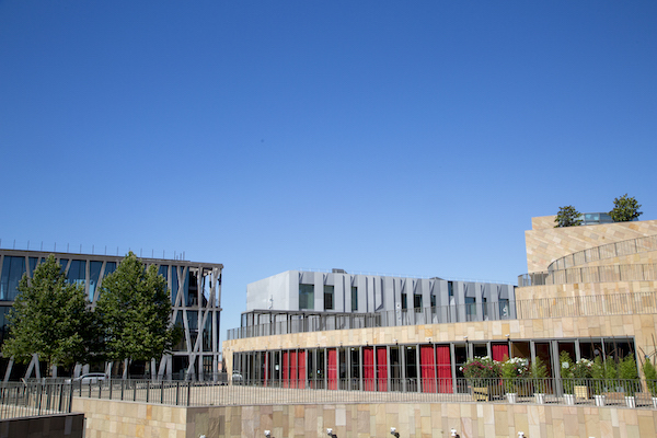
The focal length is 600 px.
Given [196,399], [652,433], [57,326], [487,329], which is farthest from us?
[57,326]

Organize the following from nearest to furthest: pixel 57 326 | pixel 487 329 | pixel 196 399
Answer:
pixel 196 399 → pixel 487 329 → pixel 57 326

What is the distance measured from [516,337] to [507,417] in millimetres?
6373

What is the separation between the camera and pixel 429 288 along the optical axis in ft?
241

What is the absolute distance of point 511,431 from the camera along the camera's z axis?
24.0 metres

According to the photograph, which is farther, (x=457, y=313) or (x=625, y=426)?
(x=457, y=313)

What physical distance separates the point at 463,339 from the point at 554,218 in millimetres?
31306

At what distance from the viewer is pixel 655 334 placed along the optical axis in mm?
26453

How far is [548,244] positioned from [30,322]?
1702 inches

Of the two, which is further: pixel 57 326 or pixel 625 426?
pixel 57 326

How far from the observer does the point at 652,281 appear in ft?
99.3

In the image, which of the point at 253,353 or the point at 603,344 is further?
the point at 253,353

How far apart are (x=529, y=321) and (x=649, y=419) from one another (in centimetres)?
860

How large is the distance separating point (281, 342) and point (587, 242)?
27.2m

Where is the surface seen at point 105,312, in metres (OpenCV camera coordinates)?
(-18.19, 7.64, 48.97)

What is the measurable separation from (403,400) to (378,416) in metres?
1.52

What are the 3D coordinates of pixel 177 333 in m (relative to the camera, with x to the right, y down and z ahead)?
(-13.22, 10.05, 52.69)

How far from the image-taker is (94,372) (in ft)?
210

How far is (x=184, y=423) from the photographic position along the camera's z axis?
2400 centimetres

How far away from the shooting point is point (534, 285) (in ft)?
115

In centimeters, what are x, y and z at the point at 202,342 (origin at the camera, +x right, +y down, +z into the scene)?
(-1527, 1487, 7244)

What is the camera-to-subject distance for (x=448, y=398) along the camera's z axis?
26953 mm

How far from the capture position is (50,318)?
4606 centimetres
